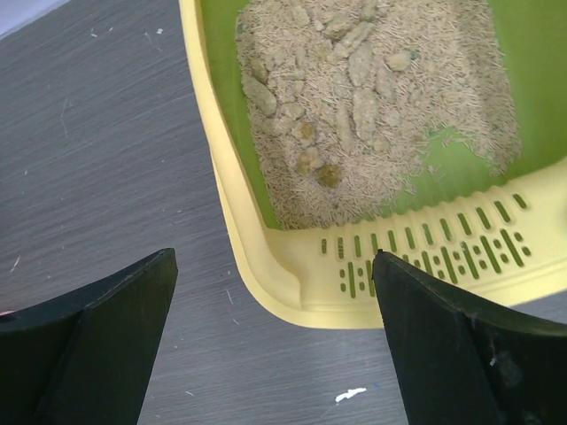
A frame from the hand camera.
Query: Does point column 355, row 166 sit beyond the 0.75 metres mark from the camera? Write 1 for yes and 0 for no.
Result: 0
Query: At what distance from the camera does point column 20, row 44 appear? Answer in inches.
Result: 19.2 inches.
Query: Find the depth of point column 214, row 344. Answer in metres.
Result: 0.366 metres.
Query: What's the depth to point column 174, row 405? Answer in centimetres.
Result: 37.3 centimetres.
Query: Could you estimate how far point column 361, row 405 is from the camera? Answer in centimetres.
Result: 32.1 centimetres.
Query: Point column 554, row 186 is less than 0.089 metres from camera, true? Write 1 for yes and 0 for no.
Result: 0
